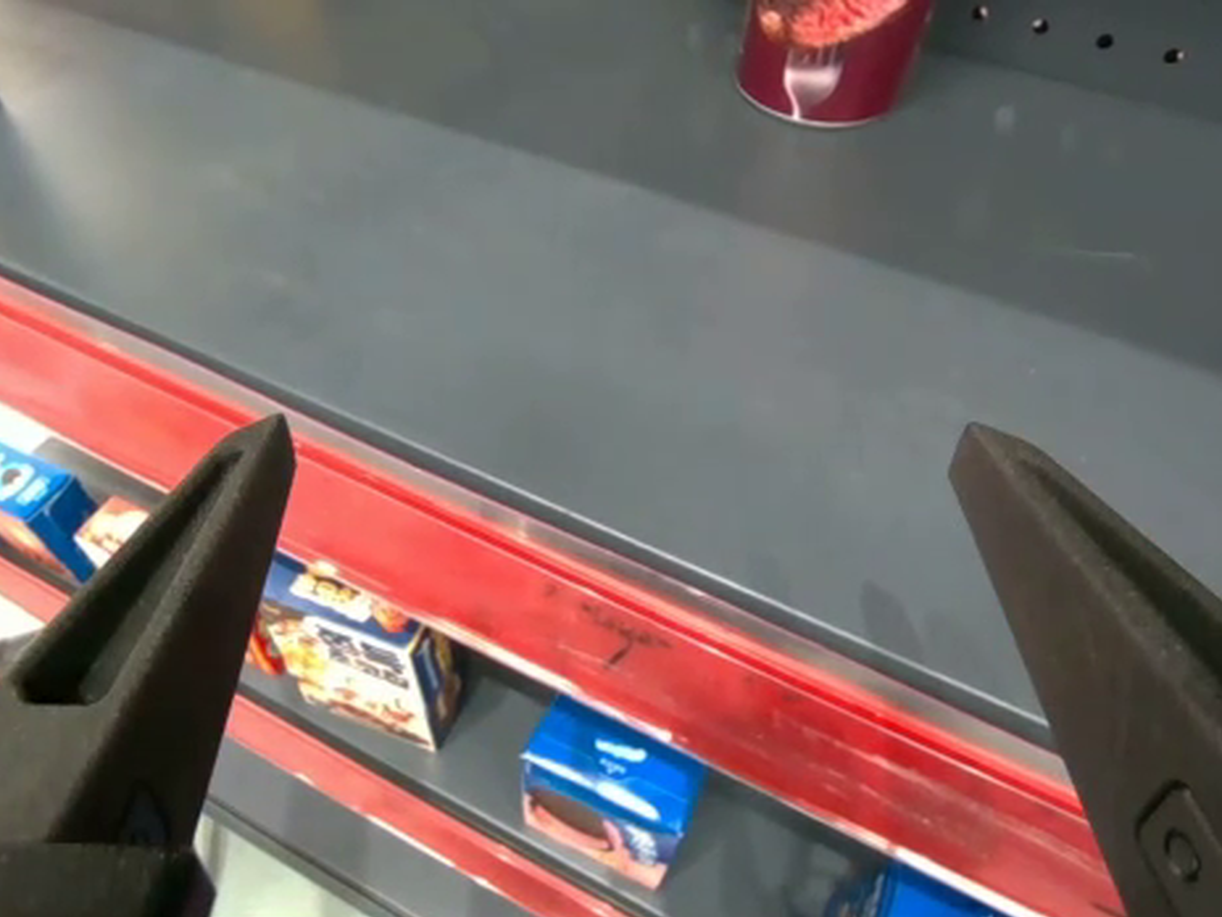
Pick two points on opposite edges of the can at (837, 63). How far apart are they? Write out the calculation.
Physical size ≈ 6.9 cm
Opposite edges: (741, 63), (912, 63)
Size in pixels = 912 − 741 = 171 px
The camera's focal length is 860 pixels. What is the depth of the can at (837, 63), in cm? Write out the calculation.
Depth = focal length × physical size ÷ size in pixels = 860 × 6.9 ÷ 171 = 34.7 cm
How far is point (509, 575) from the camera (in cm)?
27.0
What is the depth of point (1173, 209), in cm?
33.5
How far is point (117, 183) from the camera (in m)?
0.327
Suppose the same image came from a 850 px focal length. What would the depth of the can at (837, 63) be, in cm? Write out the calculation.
Depth = focal length × physical size ÷ size in pixels = 850 × 6.9 ÷ 171 = 34.3 cm
